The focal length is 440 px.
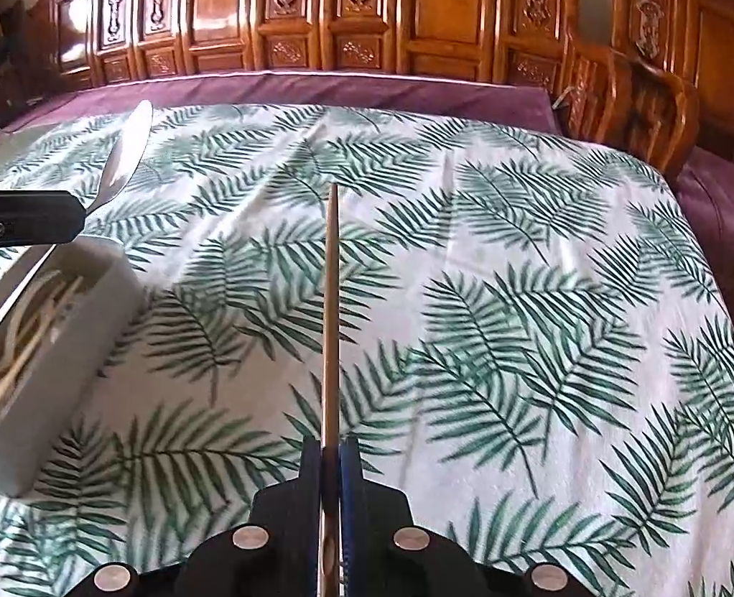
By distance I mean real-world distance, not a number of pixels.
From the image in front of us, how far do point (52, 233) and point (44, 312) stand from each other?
0.24 meters

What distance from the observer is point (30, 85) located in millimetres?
1356

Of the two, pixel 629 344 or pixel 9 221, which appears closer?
pixel 9 221

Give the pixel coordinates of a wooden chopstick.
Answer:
(330, 325)

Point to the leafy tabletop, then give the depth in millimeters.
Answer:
(547,303), 331 millimeters

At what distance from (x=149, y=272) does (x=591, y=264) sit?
0.40 metres

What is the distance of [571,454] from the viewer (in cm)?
24.1

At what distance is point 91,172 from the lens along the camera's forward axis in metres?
0.52

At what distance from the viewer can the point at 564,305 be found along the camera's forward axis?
1.084 ft

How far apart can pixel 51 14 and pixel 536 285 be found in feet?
6.77

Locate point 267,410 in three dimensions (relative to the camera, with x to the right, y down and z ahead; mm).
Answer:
(-61, 69, 262)

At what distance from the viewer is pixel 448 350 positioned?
11.72 inches

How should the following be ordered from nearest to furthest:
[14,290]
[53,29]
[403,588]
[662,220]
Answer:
[403,588]
[14,290]
[662,220]
[53,29]

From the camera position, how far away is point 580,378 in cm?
28.1

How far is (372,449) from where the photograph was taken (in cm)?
24.6

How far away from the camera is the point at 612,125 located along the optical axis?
586mm

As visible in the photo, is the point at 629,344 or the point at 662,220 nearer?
the point at 629,344

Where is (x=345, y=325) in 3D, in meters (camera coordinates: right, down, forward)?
(-0.015, 0.019, 0.314)

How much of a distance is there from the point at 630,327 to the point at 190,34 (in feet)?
4.86
